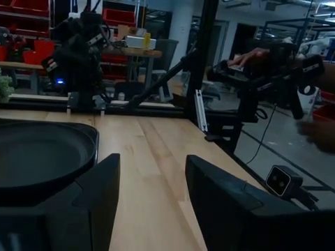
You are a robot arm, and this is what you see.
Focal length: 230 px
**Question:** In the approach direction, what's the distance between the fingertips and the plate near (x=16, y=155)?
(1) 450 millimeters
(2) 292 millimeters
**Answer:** (2) 292 millimeters

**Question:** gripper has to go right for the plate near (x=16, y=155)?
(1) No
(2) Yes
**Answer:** (1) No

